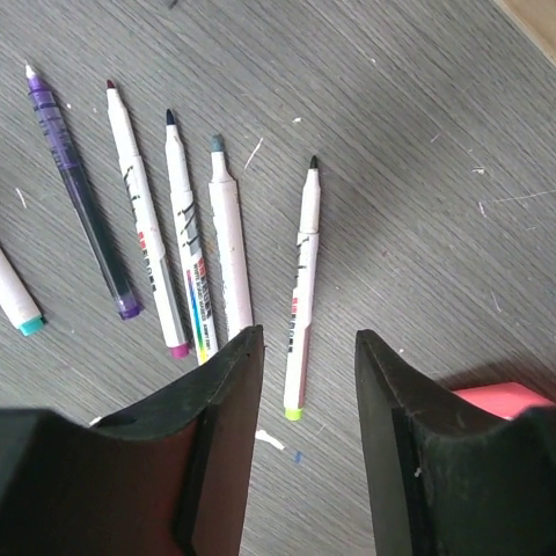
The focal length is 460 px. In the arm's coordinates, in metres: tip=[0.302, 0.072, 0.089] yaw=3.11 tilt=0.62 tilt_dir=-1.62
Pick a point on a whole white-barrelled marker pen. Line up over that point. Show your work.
Whole white-barrelled marker pen: pixel (301, 313)
Spot straight below the gripper: (308, 283)
Error right in the picture ≈ -0.004 m
Error up in the picture ≈ -0.015 m
Picture right, in the arm's axes = (cos(yaw), sin(yaw)) = (cos(3.11), sin(3.11)) = (-1.000, 0.032)
Picture up, in the arm's axes = (-sin(yaw), cos(yaw)) = (-0.032, -1.000)
Move = error right × picture right + error up × picture up = -0.004 × (-1.000, 0.032) + (-0.015) × (-0.032, -1.000) = (0.004, 0.015) m
Target = tip + move = (0.302, 0.072) + (0.004, 0.015) = (0.306, 0.087) m
Length of the move = √(0.004² + 0.015²) = 0.016 m
Lined up to begin with (within 0.02 m)? 0.016 < 0.02, so yes
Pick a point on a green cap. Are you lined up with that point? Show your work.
Green cap: pixel (293, 414)
Spot straight below the gripper: (308, 283)
Error right in the picture ≈ -0.008 m
Error up in the picture ≈ -0.071 m
Picture right, in the arm's axes = (cos(yaw), sin(yaw)) = (cos(3.11), sin(3.11)) = (-1.000, 0.032)
Picture up, in the arm's axes = (-sin(yaw), cos(yaw)) = (-0.032, -1.000)
Move = error right × picture right + error up × picture up = -0.008 × (-1.000, 0.032) + (-0.071) × (-0.032, -1.000) = (0.010, 0.071) m
Target = tip + move = (0.302, 0.072) + (0.010, 0.071) = (0.312, 0.143) m
Length of the move = √(0.010² + 0.071²) = 0.072 m
Lined up (within 0.02 m)? 0.072 ≥ 0.02, so no
